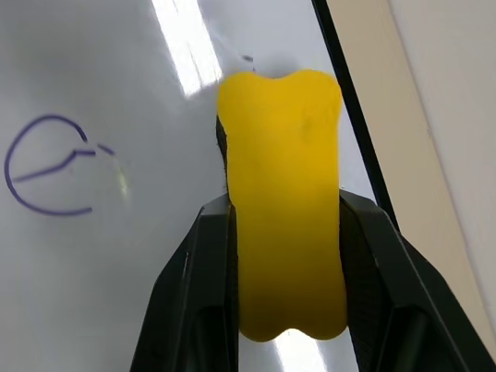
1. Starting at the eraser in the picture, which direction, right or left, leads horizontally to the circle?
Left
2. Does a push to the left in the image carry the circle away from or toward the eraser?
Away from
